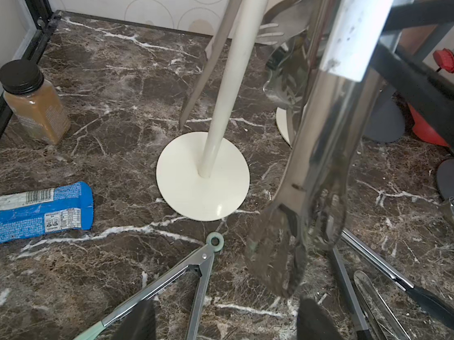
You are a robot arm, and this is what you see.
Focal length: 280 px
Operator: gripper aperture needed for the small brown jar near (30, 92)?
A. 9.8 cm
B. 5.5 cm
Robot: B. 5.5 cm
